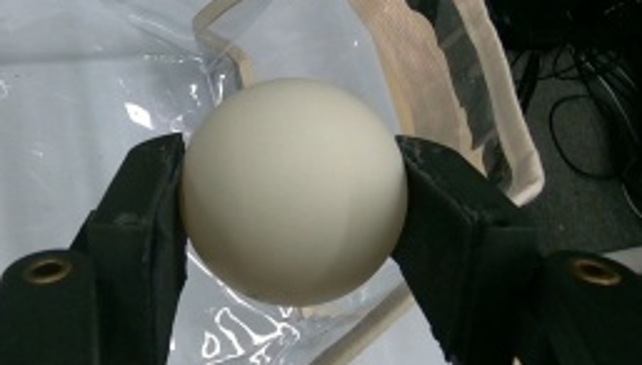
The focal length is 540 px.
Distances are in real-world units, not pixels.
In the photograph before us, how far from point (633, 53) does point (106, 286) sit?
2077 millimetres

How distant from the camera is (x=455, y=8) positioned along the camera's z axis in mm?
267

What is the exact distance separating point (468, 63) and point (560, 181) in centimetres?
138.2

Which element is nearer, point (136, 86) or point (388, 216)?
point (388, 216)

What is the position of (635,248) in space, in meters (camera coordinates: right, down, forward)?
(0.809, 0.168, 1.551)

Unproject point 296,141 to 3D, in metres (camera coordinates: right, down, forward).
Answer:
(-0.004, -0.007, 0.088)

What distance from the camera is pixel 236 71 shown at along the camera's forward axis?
1.273ft

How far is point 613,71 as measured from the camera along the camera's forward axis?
5.876 ft

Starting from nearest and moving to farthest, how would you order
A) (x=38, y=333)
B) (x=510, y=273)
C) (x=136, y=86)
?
(x=38, y=333) → (x=510, y=273) → (x=136, y=86)

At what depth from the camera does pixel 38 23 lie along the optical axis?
0.325m

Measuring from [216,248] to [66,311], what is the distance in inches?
1.20

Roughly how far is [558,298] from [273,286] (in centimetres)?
4.0

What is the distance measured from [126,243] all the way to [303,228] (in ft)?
0.091

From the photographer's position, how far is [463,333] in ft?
0.272

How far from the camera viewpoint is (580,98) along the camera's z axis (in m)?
1.683

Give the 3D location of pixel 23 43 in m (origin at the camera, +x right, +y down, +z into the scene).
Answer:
(-0.189, -0.088, 0.318)

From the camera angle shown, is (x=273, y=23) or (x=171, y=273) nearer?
(x=171, y=273)

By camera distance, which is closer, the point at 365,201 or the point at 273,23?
the point at 365,201

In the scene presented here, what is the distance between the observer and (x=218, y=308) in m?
0.335

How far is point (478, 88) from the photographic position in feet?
0.833

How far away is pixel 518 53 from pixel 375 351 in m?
1.432

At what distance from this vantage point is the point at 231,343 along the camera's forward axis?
0.332 meters

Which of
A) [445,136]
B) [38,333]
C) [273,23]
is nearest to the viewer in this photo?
[38,333]
